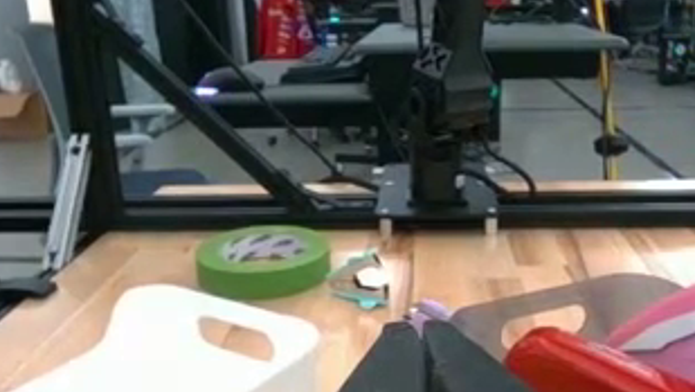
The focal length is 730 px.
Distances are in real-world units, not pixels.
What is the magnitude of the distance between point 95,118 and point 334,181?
29.2 cm

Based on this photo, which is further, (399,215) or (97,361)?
(399,215)

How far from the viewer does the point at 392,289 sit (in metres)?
0.616

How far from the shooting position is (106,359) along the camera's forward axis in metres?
0.409

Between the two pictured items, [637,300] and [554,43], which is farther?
[554,43]

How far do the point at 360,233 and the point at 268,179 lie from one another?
0.366 ft

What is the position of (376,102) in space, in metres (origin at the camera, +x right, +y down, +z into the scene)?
(0.049, -0.153, 1.218)

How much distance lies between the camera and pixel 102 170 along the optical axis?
77.2 cm

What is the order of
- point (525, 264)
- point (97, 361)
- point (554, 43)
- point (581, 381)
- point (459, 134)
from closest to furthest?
point (581, 381), point (97, 361), point (525, 264), point (459, 134), point (554, 43)

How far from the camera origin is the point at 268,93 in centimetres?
128.2

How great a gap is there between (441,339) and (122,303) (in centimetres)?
35.7

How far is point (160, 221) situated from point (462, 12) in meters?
0.383

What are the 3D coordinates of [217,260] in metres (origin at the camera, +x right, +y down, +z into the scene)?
(-0.112, 0.056, 0.631)

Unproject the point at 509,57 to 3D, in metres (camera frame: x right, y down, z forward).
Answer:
(0.264, -0.224, 1.194)

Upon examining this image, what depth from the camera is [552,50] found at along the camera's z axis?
1188 mm

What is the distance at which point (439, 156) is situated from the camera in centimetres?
74.6

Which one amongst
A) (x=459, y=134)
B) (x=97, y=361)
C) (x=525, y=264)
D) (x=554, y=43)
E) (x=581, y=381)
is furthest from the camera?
(x=554, y=43)

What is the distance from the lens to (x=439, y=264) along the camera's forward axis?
663 millimetres

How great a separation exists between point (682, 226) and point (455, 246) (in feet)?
0.787

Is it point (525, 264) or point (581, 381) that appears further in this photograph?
point (525, 264)

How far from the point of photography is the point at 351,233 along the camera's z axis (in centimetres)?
75.5

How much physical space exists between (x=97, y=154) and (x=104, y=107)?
0.164ft

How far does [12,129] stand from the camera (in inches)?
174.91
